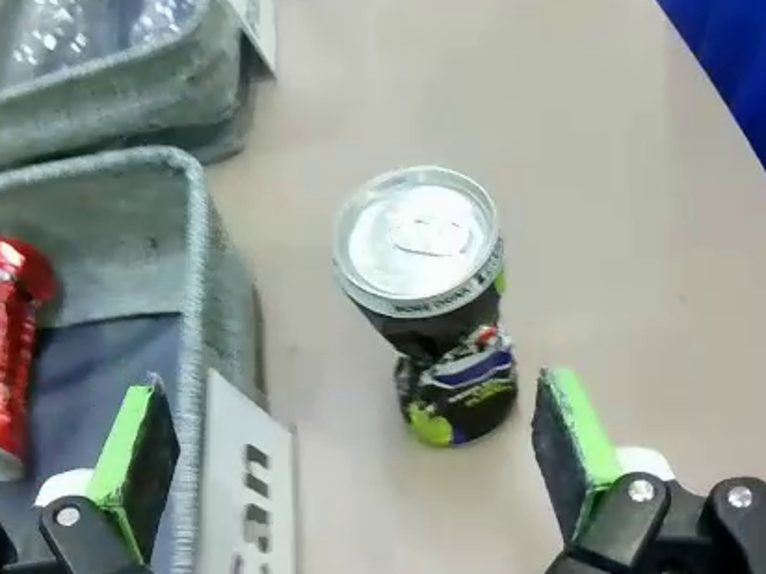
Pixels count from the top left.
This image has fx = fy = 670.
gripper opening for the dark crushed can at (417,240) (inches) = 1.7
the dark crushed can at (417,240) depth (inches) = 8.4
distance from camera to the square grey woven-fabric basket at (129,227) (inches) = 13.9
